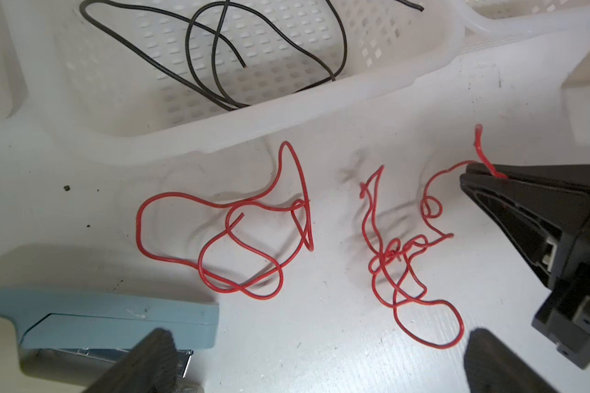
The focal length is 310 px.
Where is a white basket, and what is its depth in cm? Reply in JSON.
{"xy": [83, 98], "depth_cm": 15.9}
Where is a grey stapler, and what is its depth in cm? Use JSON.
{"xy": [19, 345], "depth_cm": 17.2}
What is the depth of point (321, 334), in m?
0.249
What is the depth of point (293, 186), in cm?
27.1
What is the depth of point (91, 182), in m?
0.231
